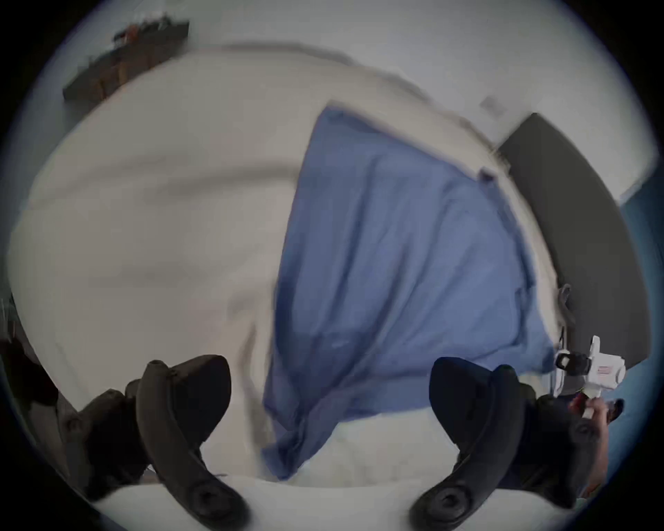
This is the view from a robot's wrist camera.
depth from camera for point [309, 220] ~209 mm.
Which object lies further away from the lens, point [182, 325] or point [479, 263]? Point [479, 263].
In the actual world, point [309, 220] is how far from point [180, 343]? ~179 mm.
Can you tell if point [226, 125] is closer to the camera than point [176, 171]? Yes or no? No.
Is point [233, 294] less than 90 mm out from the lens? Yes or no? No.
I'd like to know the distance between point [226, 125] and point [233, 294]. ~278 mm.
